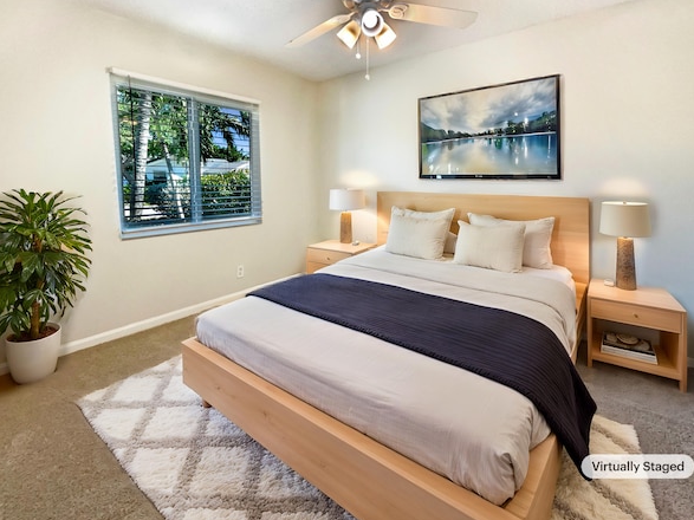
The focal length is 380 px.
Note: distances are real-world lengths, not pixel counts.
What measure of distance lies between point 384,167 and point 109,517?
3499mm

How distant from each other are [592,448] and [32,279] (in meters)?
3.20

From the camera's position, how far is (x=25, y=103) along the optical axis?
2.44 metres

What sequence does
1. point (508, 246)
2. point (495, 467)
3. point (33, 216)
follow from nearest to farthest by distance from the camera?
point (495, 467) → point (33, 216) → point (508, 246)

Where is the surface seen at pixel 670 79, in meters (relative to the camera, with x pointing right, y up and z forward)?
(2.09, 1.17, 2.53)

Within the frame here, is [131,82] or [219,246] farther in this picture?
[219,246]

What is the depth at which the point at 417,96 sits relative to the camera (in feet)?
12.1

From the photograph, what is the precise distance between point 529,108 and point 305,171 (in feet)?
8.06

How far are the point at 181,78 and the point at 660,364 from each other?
13.4 feet

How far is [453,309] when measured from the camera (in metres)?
2.00

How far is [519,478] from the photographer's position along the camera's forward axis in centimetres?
112

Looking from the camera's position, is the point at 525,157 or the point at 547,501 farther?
the point at 525,157

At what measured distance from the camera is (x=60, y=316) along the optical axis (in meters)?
2.72

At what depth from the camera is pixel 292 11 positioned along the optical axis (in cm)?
267

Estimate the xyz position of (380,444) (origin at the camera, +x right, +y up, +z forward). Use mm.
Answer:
(114, -644, 1333)

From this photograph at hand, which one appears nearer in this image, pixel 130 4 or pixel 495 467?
pixel 495 467

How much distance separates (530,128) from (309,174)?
2457 mm

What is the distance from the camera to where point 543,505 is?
1.23 metres

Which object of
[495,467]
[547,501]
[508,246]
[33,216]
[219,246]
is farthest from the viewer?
[219,246]

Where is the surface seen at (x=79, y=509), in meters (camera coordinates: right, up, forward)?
(-1.05, -0.98, 1.48)

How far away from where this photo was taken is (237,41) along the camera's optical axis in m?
3.30

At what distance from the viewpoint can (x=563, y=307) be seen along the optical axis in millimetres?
2170

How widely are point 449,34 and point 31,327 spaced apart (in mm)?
3696
